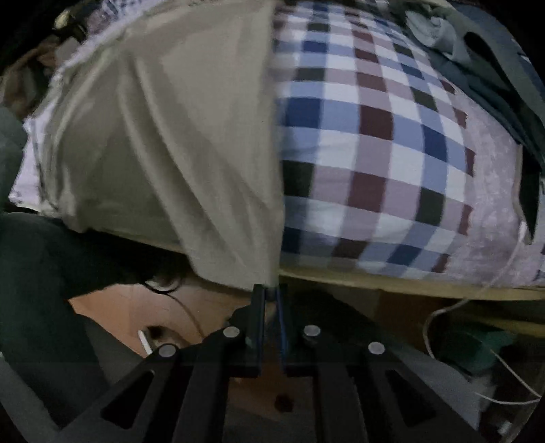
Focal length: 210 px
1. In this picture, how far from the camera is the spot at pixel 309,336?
The spot at pixel 309,336 sits 72 mm from the camera.
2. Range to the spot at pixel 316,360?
In this image, the depth of the spot at pixel 316,360 is roughly 61 mm.
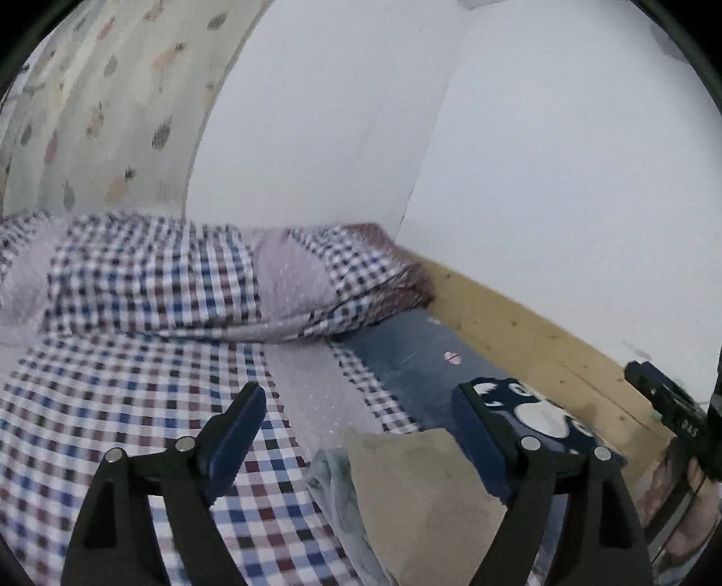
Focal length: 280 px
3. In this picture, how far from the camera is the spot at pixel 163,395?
The spot at pixel 163,395 sits 452 mm from the camera.
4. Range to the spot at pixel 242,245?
In this image, the depth of the spot at pixel 242,245 is roughly 796 mm.
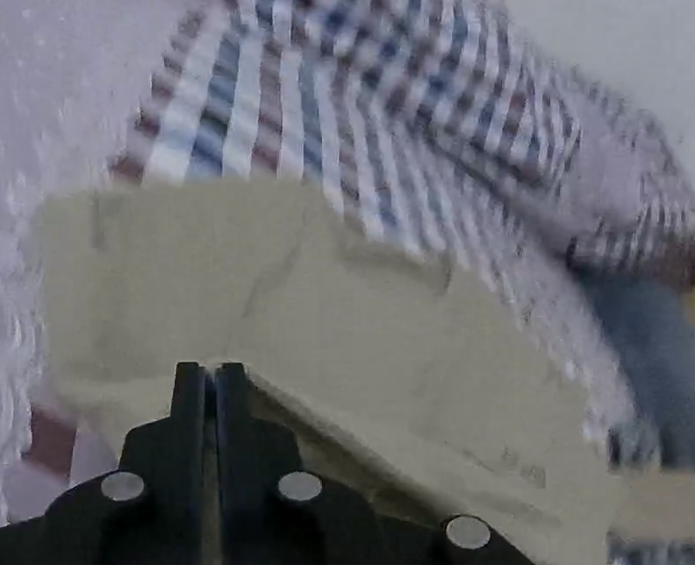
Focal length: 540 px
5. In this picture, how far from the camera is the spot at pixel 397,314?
The spot at pixel 397,314 sits 399 mm from the camera.
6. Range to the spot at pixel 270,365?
In this image, the depth of the spot at pixel 270,365 is roughly 276 mm.
